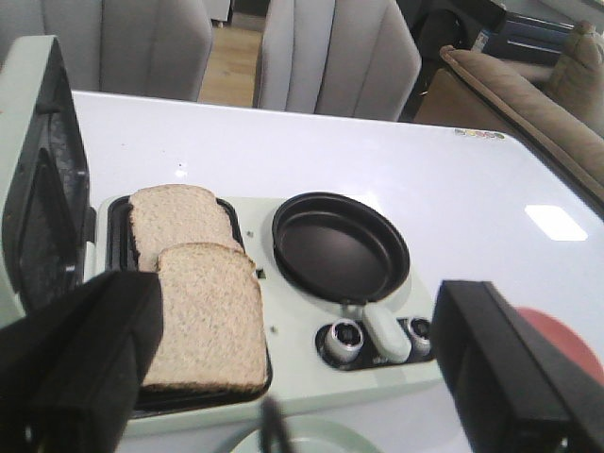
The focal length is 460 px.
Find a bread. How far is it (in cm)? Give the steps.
Position in the image: (171, 214)
Opposite edges: (133, 233), (224, 211)
Span in pixels = √((224 - 133)² + (233 - 211)²) = 94 px
True span ≈ 9.9 cm
Distance from the camera = focal length · true span / span in pixels = 460 · 9.9 / 94 = 48.4 cm
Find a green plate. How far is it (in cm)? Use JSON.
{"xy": [313, 434], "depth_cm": 42.3}
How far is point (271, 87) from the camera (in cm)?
123.0
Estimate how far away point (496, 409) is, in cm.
7.6
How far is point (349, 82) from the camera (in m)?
1.374
